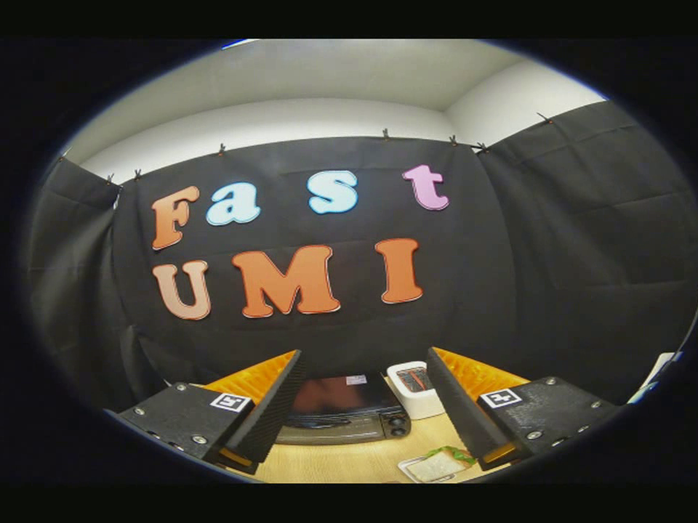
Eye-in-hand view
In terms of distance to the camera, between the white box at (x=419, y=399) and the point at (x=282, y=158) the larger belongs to the point at (x=282, y=158).
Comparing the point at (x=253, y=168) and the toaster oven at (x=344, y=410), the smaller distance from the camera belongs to the toaster oven at (x=344, y=410).
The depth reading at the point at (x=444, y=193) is 911mm.
